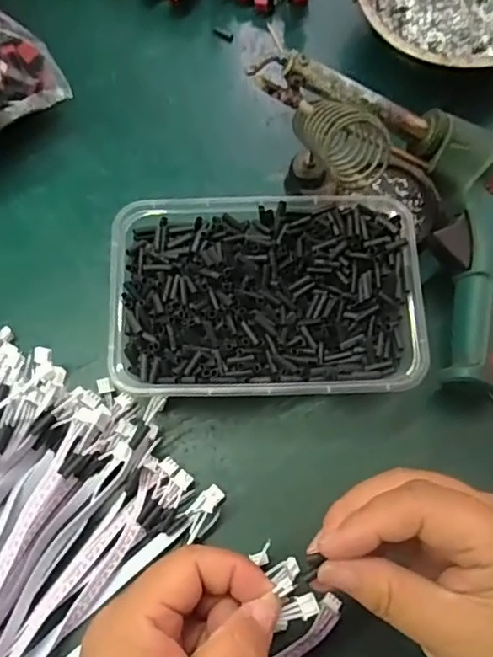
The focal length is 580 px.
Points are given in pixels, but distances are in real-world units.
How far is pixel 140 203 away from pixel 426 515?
0.23 m

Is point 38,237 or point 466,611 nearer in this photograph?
point 466,611

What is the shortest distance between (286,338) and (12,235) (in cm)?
18.4

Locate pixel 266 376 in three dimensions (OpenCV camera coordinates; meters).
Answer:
(0.011, 0.026, 0.306)

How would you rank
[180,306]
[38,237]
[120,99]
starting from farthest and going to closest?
[120,99], [38,237], [180,306]

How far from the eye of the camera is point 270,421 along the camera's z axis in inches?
12.76

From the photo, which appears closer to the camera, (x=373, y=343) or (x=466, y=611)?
(x=466, y=611)

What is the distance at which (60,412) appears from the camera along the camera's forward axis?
29.9 centimetres

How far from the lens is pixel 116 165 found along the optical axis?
0.39 m

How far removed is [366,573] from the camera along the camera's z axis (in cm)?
20.5

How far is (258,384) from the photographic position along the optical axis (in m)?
0.29

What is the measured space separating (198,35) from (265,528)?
13.03 inches

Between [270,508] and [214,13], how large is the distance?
0.34 meters

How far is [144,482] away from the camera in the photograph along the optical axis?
0.30 metres

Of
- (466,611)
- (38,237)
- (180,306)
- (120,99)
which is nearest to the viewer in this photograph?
(466,611)

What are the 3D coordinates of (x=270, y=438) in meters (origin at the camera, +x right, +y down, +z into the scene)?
(0.014, 0.063, 0.321)

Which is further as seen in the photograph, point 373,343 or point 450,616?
point 373,343

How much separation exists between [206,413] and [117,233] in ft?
0.36

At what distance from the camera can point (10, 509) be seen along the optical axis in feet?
0.94

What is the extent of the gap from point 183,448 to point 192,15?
11.86 inches

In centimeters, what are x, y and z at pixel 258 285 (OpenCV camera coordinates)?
(0.6, -2.2, 32.6)

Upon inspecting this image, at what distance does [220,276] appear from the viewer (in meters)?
0.32

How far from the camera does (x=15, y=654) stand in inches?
10.36
